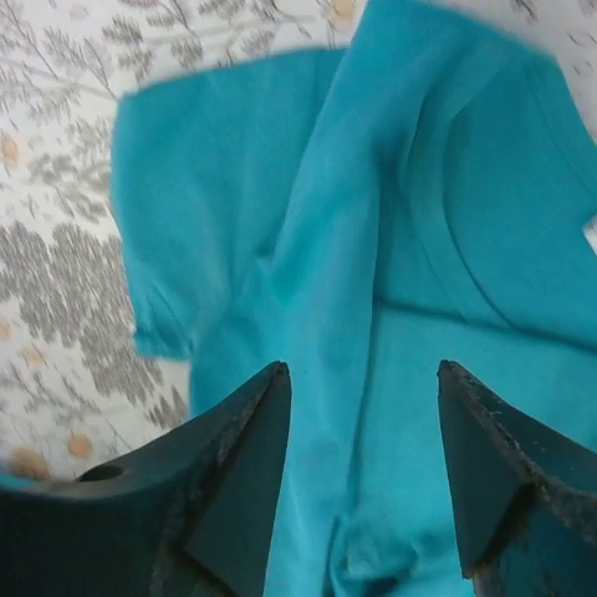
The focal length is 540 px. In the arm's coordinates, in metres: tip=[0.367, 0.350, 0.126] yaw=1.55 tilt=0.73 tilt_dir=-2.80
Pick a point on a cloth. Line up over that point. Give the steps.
Cloth: pixel (388, 202)
Spot straight below the gripper: (439, 295)
Error right in the image ≈ -0.024 m
Error up in the image ≈ 0.044 m
Image right, in the arm's axes = (cos(yaw), sin(yaw)) = (cos(1.55), sin(1.55)) = (0.021, 1.000)
Image up, in the arm's axes = (-sin(yaw), cos(yaw)) = (-1.000, 0.021)
Move = error right × image right + error up × image up = -0.024 × (0.021, 1.000) + 0.044 × (-1.000, 0.021) = (-0.045, -0.023) m
Target = tip + move = (0.367, 0.350) + (-0.045, -0.023) = (0.322, 0.327) m
Distance to move = √((-0.045)² + (-0.023)²) = 0.051 m
Already lined up (within 0.02 m)? 0.051 ≥ 0.02, so no
